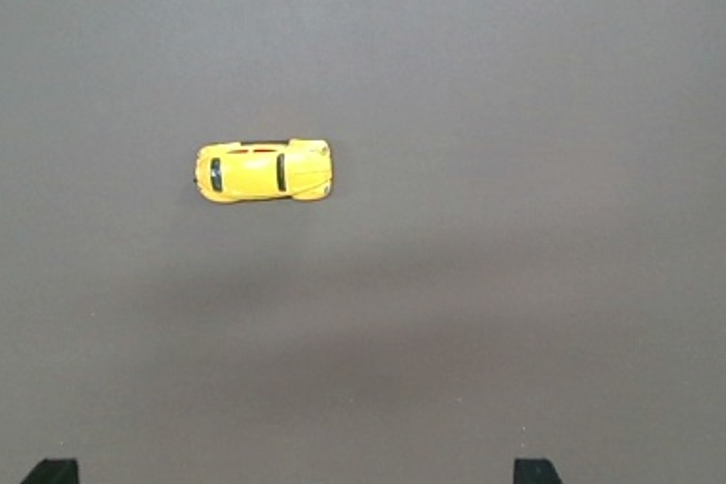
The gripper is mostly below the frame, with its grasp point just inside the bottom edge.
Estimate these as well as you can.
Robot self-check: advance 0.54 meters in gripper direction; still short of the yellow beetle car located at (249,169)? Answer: no
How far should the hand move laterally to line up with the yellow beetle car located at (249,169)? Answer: 0.063 meters left
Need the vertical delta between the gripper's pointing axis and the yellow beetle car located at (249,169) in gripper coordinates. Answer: 0.045 meters up
